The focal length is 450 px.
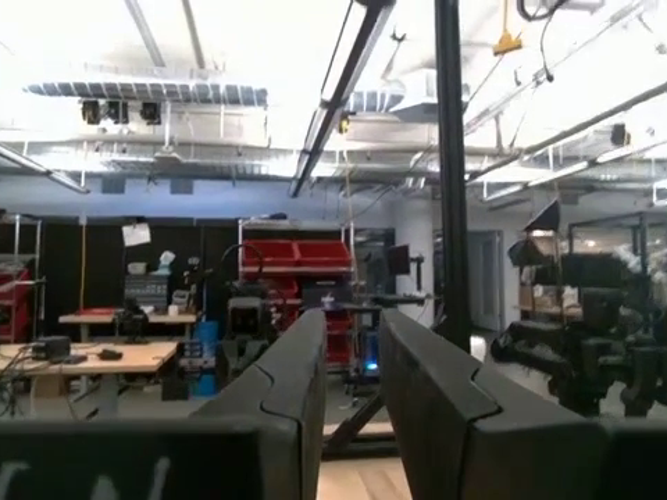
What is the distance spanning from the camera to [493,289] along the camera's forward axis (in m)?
5.337

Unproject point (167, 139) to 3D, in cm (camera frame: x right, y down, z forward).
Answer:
(-162.8, -108.0, 433.2)

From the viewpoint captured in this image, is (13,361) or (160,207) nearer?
(13,361)

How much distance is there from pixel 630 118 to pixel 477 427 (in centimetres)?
520.8

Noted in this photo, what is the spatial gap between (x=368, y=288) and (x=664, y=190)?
138.82 inches

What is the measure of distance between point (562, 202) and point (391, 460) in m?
5.204

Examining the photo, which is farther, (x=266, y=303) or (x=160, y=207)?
(x=160, y=207)

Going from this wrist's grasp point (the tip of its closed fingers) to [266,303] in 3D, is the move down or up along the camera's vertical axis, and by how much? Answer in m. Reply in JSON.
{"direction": "down", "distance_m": 0.056}

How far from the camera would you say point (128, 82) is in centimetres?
358.4

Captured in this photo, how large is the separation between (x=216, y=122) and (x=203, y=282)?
169.8cm

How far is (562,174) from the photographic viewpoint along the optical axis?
5.085m

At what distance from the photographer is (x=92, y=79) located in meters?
3.500

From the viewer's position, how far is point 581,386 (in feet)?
2.709

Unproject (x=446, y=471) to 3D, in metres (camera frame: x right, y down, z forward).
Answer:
(0.017, 0.033, 0.067)

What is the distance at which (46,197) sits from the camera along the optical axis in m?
4.835

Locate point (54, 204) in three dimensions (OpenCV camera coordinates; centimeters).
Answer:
(-310.0, -50.3, 484.1)

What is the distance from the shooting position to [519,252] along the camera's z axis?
5.196 m

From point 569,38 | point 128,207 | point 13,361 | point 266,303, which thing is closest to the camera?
point 266,303

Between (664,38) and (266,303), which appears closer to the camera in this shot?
(266,303)

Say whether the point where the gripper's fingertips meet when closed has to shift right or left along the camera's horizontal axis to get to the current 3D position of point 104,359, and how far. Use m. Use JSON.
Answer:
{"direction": "left", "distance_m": 1.066}

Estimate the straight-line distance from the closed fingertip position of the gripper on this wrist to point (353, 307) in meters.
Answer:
4.353

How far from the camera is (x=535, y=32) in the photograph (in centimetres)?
319.3

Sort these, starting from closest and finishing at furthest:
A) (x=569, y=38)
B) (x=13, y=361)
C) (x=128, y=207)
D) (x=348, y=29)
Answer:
(x=13, y=361), (x=348, y=29), (x=569, y=38), (x=128, y=207)

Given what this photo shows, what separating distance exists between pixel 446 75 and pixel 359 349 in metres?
3.989

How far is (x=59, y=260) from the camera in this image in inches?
187.31

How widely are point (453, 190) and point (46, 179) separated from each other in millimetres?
5360

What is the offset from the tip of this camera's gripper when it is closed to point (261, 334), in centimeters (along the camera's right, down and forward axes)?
(-10.7, 9.9, 52.4)
